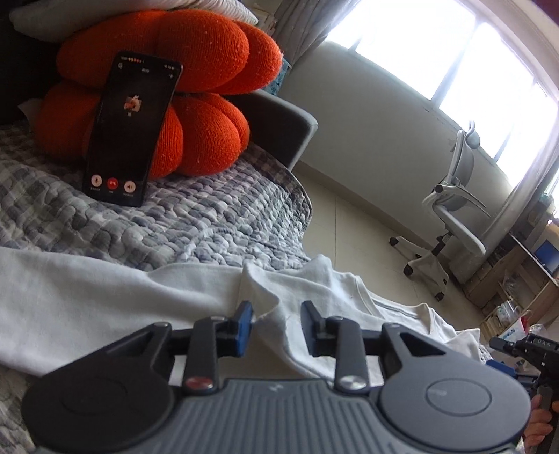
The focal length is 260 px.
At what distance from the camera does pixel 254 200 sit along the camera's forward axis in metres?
0.39

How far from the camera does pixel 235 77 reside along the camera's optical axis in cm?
30.0

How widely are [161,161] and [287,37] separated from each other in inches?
70.82

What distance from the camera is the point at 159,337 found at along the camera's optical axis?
3.21 inches

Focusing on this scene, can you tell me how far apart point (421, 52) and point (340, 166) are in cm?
123.7

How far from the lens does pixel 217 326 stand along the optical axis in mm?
96

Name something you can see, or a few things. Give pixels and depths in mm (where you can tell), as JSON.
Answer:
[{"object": "orange knotted cushion", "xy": [196, 87], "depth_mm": 275}, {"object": "white office chair", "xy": [450, 209]}, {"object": "phone", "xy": [132, 129], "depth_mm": 217}, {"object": "grey-and-white quilted blanket", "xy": [196, 227]}, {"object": "white long-sleeved shirt", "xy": [104, 300], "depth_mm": 152}]

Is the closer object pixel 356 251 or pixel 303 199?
pixel 303 199

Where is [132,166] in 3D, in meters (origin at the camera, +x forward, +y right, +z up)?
(0.236, -0.150, 0.083)

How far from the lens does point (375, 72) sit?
1.54m

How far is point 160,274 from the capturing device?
183 mm

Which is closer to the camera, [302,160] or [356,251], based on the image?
[356,251]

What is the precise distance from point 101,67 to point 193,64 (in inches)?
4.35

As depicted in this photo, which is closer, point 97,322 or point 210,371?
point 210,371

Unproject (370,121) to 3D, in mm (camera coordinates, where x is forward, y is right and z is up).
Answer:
(1730, 721, 944)

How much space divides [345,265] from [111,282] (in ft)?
3.83

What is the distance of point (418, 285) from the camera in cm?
149.0

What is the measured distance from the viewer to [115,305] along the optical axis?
15.4 centimetres
